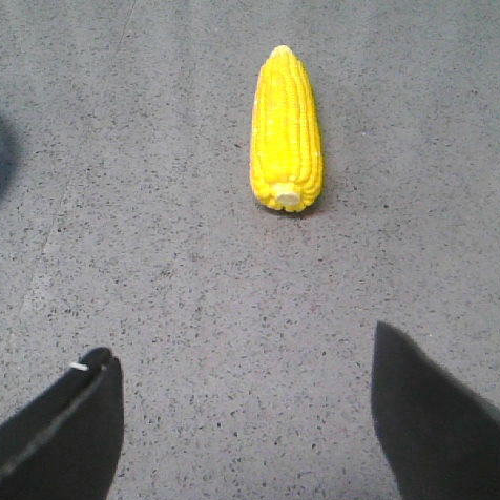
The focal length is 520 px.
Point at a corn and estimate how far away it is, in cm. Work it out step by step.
Pixel: (287, 160)
Edge pixels: (252, 128), (318, 128)
Size in pixels = 318 - 252 = 66 px
Physical size: about 4.8 cm
Distance from the camera = focal length * physical size / size in pixels = 520 * 4.8 / 66 = 37.8 cm
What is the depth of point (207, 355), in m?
0.30
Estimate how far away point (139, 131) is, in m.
0.42
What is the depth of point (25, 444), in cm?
7.6
